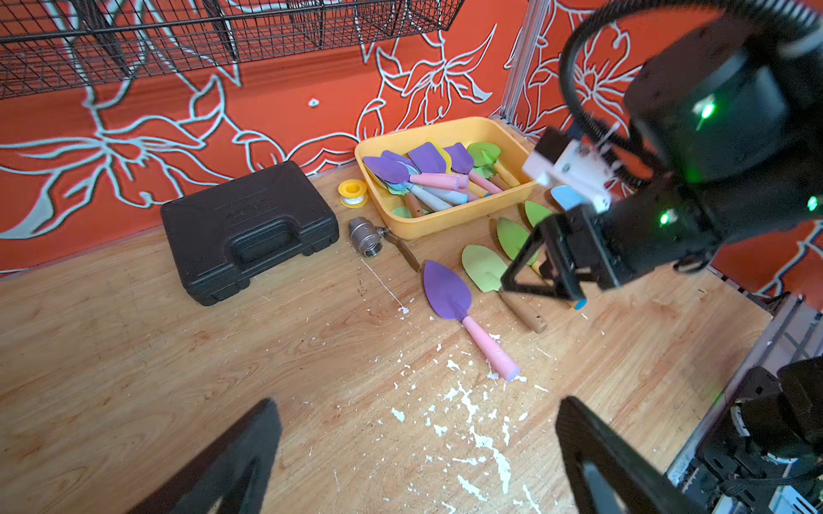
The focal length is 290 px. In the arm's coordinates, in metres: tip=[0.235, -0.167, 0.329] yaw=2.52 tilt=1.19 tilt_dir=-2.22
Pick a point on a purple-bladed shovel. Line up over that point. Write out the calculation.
Purple-bladed shovel: at (447, 290)
Spot straight below the gripper: (399, 486)
Error right in the picture ≈ 0.071 m
Error up in the picture ≈ 0.243 m
Picture right, in the arm's axes = (cos(yaw), sin(yaw)) = (cos(2.52), sin(2.52)) = (-0.813, 0.582)
Picture up, in the arm's axes = (-sin(yaw), cos(yaw)) = (-0.582, -0.813)
Move = error right × picture right + error up × picture up = 0.071 × (-0.813, 0.582) + 0.243 × (-0.582, -0.813) = (-0.199, -0.156) m
New position = tip + move = (0.235, -0.167) + (-0.199, -0.156) = (0.036, -0.323) m
Distance to move = √((-0.199)² + (-0.156)²) = 0.253 m
Lined up before moving (within 0.02 m)? 0.253 ≥ 0.02, so no
